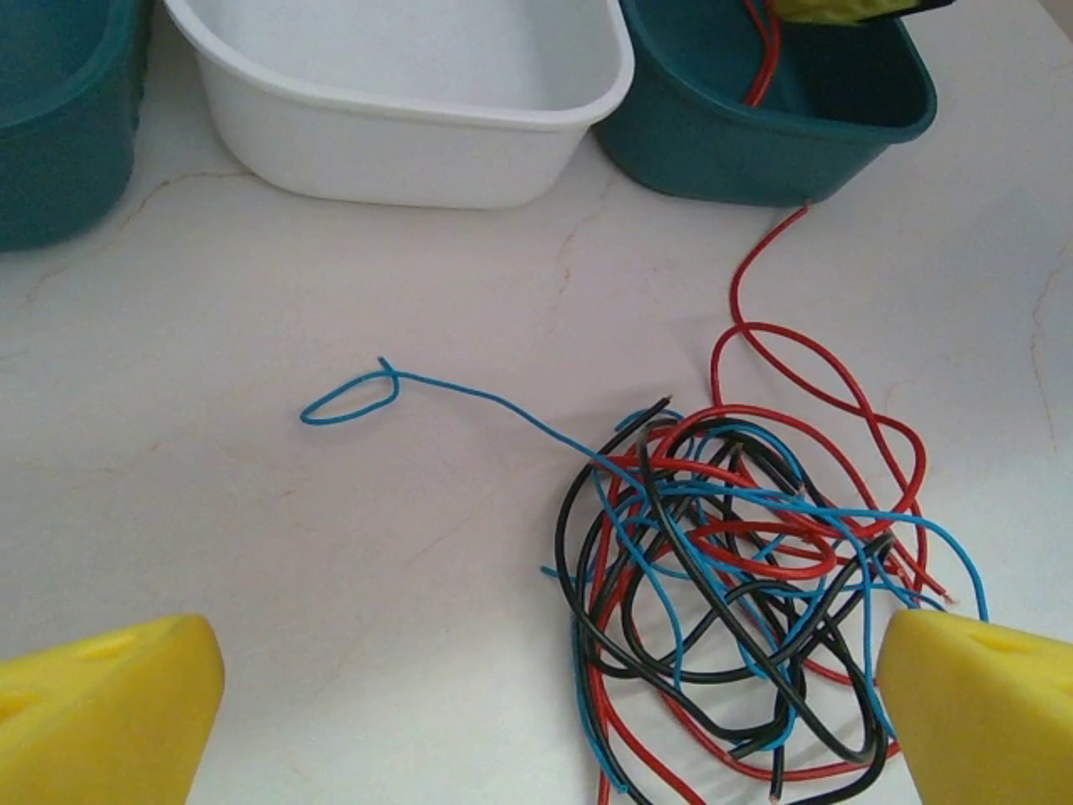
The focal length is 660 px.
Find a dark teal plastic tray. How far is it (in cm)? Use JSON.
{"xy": [61, 176], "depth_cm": 19.0}
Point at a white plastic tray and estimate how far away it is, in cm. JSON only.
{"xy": [404, 101], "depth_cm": 20.7}
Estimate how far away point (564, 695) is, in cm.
20.9
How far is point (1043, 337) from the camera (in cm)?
36.7
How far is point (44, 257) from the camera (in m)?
0.217
